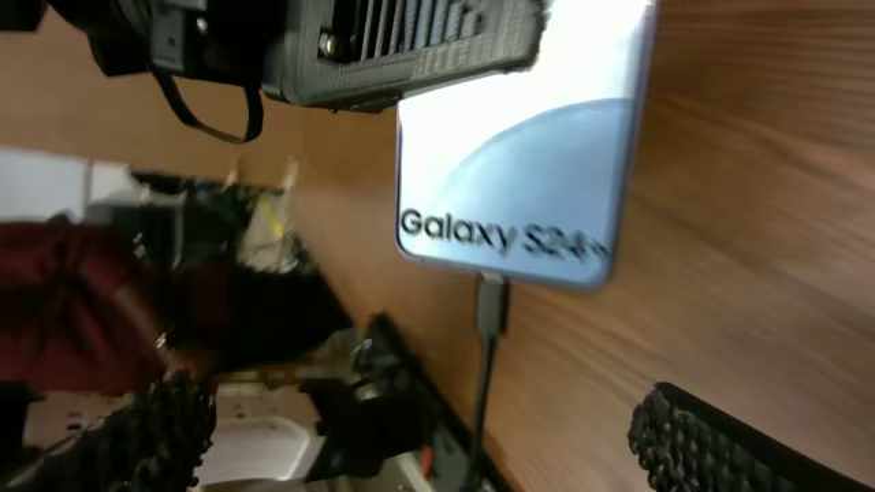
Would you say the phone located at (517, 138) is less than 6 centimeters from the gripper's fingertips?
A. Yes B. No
B
